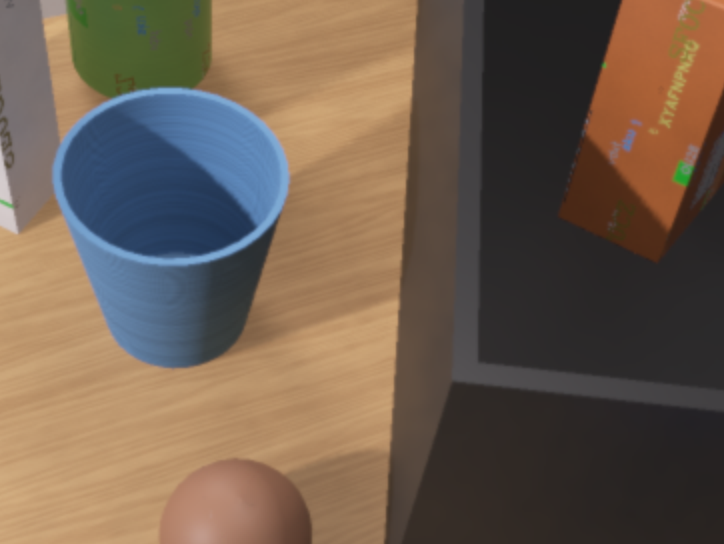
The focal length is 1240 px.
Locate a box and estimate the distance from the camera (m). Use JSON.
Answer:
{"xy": [715, 49], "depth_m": 0.391}

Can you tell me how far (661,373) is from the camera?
553 mm

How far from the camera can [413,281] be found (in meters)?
0.503

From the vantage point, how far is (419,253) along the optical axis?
19.33 inches

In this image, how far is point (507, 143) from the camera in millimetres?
627

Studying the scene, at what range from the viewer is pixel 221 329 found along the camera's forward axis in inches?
20.15

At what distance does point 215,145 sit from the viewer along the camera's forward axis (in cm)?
51.7

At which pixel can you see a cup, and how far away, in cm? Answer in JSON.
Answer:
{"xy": [173, 205], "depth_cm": 54.3}

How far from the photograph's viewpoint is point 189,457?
0.506m
